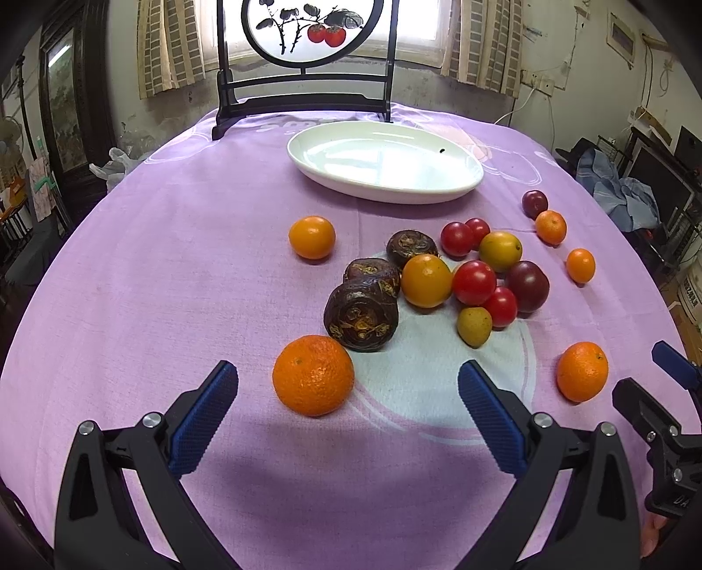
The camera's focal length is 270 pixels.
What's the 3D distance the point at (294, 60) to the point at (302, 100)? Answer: 9.3 cm
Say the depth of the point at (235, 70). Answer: 79.4 cm
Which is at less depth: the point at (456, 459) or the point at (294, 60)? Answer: the point at (456, 459)
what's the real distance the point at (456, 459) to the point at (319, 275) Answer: 16.1 cm
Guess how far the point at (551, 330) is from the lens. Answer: 17.9 cm
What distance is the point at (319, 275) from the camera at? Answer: 20.8 cm
